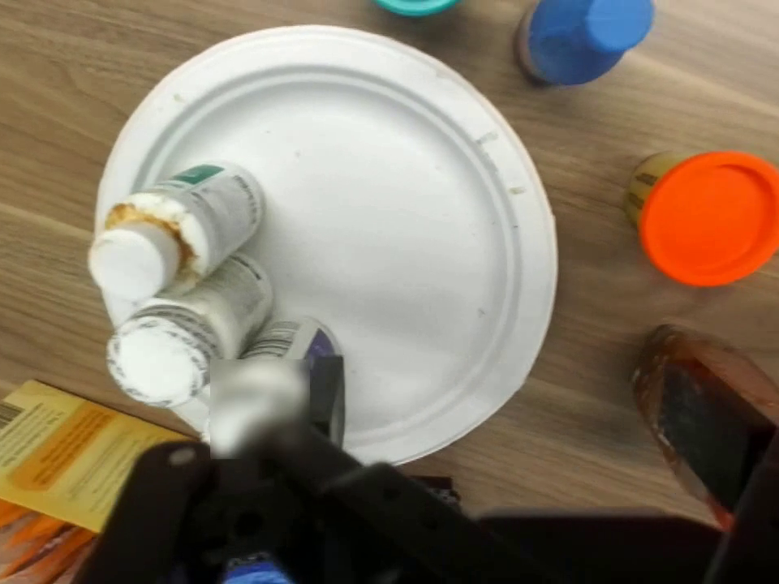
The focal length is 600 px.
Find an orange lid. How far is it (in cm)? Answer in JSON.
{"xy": [714, 218], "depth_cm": 21.2}
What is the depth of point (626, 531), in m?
0.092
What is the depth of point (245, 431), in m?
0.239
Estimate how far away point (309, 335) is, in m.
0.291
